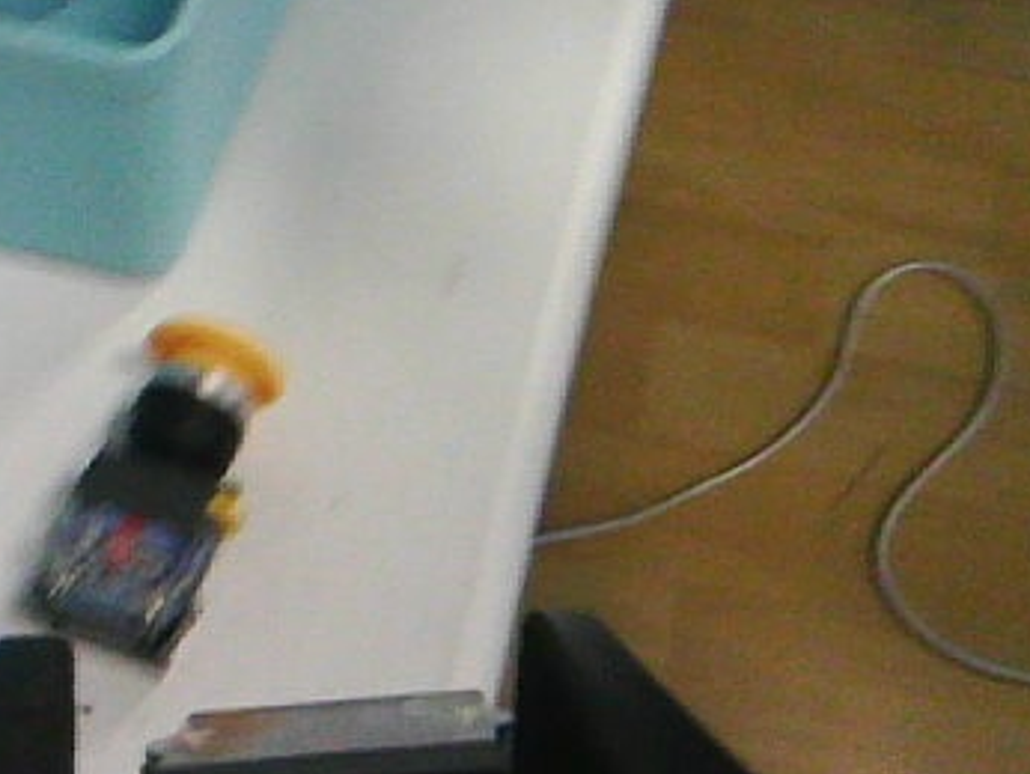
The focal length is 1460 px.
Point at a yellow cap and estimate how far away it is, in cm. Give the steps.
Location: (192, 340)
Opposite edges: (156, 327), (285, 382)
Span in the image = sqrt((285 - 156)^2 + (382 - 327)^2) = 140 px
True span: about 3.5 cm
Depth = focal length * true span / span in the image = 1460 * 3.5 / 140 = 36.5 cm
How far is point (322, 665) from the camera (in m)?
0.349
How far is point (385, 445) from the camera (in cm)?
38.2
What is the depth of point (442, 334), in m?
0.402
